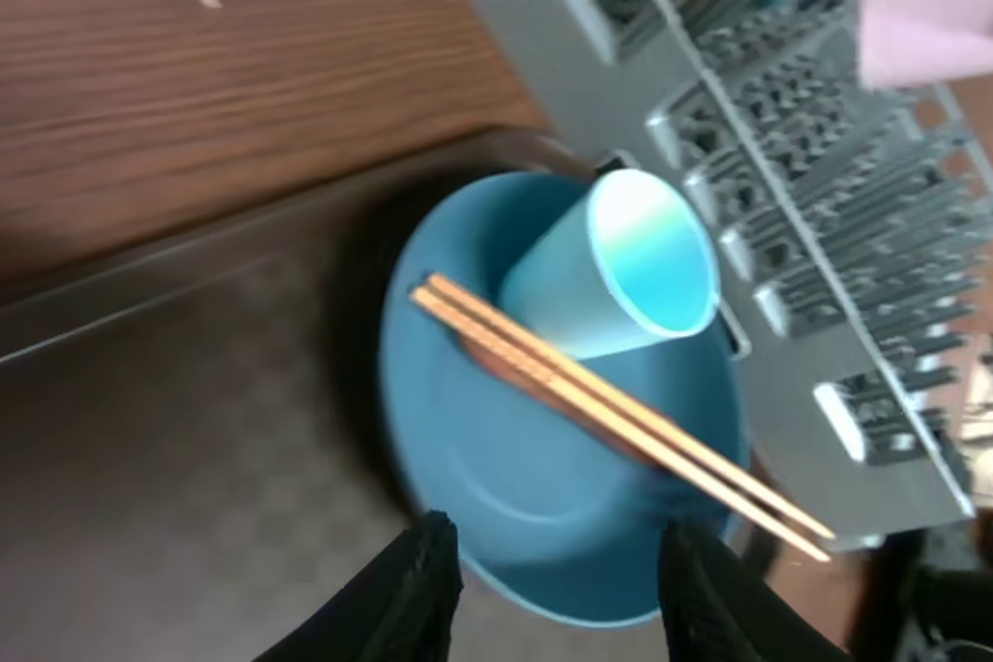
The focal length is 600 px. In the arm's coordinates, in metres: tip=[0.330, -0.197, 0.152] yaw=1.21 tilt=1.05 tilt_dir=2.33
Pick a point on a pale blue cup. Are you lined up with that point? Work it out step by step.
Pale blue cup: at (609, 287)
Going straight down, the gripper lands at: (280, 578)
Gap right in the image ≈ 0.079 m
Gap up in the image ≈ 0.105 m
Image right, in the arm's axes = (cos(yaw), sin(yaw)) = (cos(1.21), sin(1.21)) = (0.353, 0.936)
Image up, in the arm's axes = (-sin(yaw), cos(yaw)) = (-0.936, 0.353)
Move = gap right * image right + gap up * image up = 0.079 * (0.353, 0.936) + 0.105 * (-0.936, 0.353) = (-0.070, 0.111) m
Target = tip + move = (0.330, -0.197) + (-0.070, 0.111) = (0.260, -0.086) m
Length of the move = sqrt((-0.070)^2 + 0.111^2) = 0.131 m
Lined up (within 0.02 m)? 0.131 >= 0.02, so no
